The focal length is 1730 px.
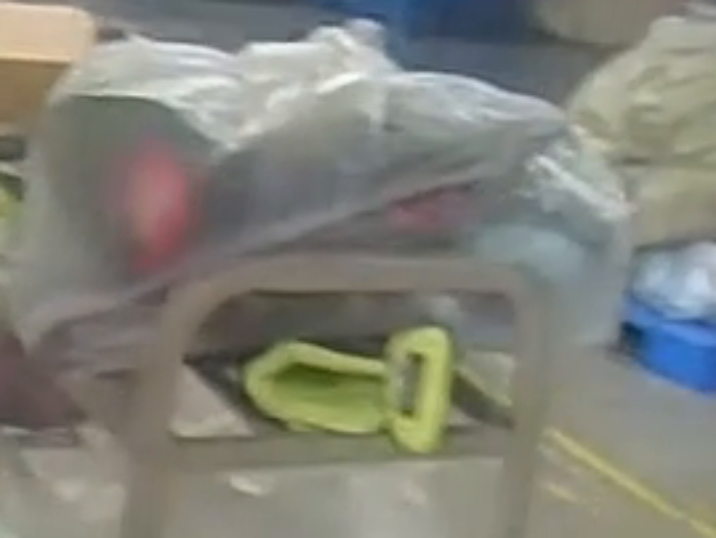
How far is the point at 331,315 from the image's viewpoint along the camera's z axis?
1.175 m

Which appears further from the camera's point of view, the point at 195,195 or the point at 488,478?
the point at 488,478

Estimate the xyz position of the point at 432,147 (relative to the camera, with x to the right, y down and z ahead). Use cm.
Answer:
(4.7, -7.7, 108.9)

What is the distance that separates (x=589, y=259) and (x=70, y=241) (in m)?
0.374

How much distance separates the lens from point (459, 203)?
1116mm

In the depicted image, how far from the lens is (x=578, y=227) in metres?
1.215

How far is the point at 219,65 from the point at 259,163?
10.2cm

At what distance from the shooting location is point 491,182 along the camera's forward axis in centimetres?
112.2

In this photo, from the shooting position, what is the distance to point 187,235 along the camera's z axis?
1054 millimetres

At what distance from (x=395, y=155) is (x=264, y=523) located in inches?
14.06

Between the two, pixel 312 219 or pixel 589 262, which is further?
pixel 589 262

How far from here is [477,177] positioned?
1.117m

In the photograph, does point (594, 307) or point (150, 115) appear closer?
point (150, 115)

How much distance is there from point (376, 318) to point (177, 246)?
0.604 feet

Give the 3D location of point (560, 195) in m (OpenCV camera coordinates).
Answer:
(0.142, -0.052, 1.214)

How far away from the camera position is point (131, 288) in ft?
3.539

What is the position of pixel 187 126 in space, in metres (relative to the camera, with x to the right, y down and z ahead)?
(-0.103, -0.087, 1.046)

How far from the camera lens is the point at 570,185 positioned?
4.003ft

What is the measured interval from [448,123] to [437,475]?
32.1 centimetres

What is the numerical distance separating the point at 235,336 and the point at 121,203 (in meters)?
0.136

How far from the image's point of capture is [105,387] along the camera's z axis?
45.48 inches
